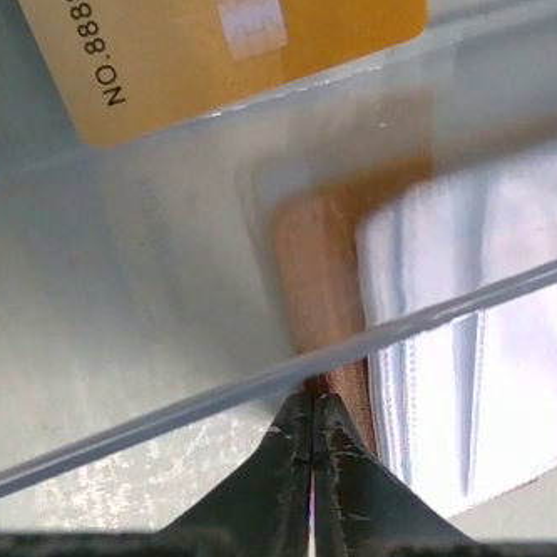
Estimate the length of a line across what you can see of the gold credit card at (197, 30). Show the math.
Real size ≈ 5.4 cm
Opposite edges: (34, 30), (420, 30)
Size in pixels = 420 - 34 = 386 px
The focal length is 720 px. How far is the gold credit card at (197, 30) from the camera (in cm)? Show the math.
Distance = focal length · real size / size in pixels = 720 · 5.4 / 386 = 10.1 cm
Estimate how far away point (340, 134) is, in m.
0.118
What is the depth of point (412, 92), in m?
0.119
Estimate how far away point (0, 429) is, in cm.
12.6
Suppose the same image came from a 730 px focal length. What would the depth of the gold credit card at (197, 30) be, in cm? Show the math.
Distance = focal length · real size / size in pixels = 730 · 5.4 / 386 = 10.2 cm
